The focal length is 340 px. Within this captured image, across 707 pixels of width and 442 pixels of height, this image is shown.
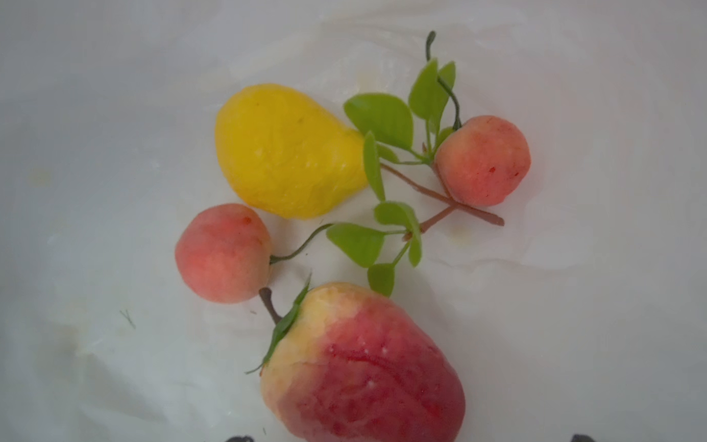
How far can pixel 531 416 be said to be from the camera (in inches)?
5.28

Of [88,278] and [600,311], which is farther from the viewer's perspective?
[88,278]

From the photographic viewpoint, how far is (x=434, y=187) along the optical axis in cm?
18.8

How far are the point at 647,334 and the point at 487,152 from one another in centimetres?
10.6

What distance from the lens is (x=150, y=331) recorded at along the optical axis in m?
0.17

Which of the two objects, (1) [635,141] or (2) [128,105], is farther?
(2) [128,105]

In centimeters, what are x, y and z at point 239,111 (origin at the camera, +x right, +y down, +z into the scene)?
(-5.1, -4.6, 16.3)

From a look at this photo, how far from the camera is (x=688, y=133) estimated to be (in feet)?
0.60

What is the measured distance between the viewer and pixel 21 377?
6.64 inches

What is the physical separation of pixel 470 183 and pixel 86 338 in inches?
7.92

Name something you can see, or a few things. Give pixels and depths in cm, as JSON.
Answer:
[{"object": "leafy twig", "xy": [384, 123], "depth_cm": 17.7}, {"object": "yellow pear", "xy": [288, 150], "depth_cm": 16.2}, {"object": "strawberry", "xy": [367, 372], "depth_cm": 12.3}]

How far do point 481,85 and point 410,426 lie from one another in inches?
7.21

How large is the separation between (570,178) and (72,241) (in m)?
0.27

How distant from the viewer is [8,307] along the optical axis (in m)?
0.18

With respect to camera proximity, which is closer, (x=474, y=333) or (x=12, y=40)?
(x=474, y=333)

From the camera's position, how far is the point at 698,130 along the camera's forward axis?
18.3 centimetres

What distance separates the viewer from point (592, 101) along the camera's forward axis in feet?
0.65

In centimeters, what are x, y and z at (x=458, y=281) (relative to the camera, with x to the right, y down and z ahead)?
(5.2, 2.8, 16.1)
